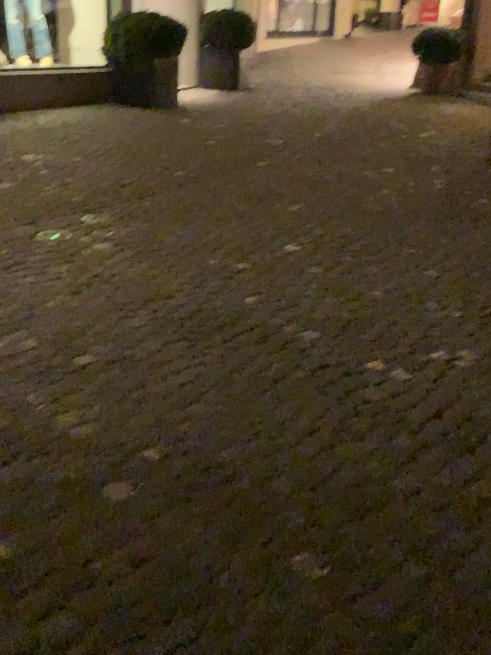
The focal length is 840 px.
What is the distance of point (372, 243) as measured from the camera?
4.89m

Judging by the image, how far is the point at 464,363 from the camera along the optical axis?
11.4 ft

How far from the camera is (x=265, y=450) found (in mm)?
2668

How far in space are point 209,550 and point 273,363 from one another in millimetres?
1261

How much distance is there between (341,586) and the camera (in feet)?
6.81

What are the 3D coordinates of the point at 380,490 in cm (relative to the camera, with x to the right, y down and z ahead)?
(40, 48, 249)

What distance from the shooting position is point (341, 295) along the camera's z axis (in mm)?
4142

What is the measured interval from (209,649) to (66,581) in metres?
0.40

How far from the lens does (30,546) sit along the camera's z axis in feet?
7.01

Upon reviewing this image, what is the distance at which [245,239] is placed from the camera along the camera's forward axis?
4.77 metres

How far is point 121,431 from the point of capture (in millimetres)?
2729

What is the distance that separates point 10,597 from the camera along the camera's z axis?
6.43ft

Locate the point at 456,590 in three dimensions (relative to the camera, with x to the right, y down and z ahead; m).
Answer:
(0.52, 0.64, 2.10)

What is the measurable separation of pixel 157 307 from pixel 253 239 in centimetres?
113

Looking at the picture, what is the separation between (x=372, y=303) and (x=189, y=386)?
134 cm

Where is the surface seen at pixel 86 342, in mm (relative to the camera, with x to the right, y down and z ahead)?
(-641, 63, 3410)
